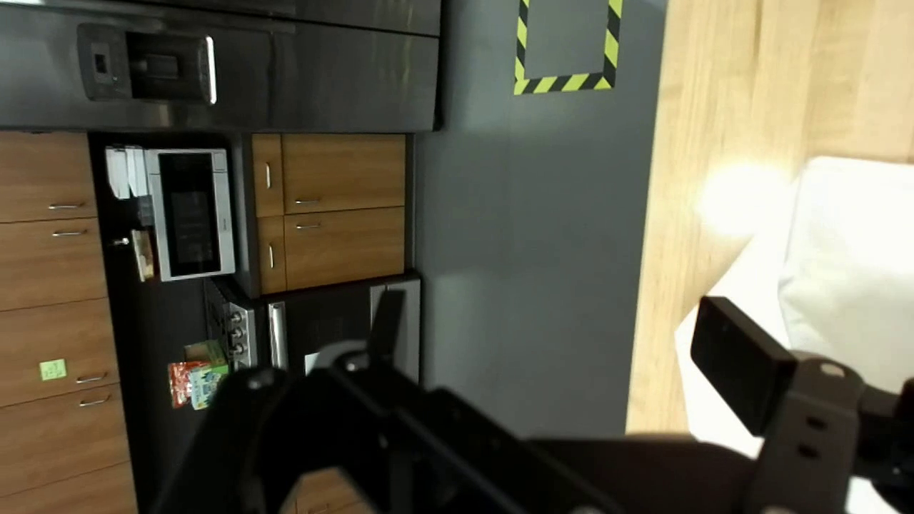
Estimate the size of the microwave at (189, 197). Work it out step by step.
Actual size ≈ 55.1 cm
Edge pixels: (184, 148), (199, 277)
Apparent size = √((199 − 184)² + (277 − 148)²) = 130 px
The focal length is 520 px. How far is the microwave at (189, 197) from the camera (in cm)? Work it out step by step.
Depth = focal length × actual size ÷ apparent size = 520 × 55.1 ÷ 130 = 220.4 cm
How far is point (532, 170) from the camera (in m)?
1.930
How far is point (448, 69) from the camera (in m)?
2.321
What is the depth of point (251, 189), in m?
2.158
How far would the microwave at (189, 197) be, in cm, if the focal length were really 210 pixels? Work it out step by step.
Depth = focal length × actual size ÷ apparent size = 210 × 55.1 ÷ 130 = 89.0 cm
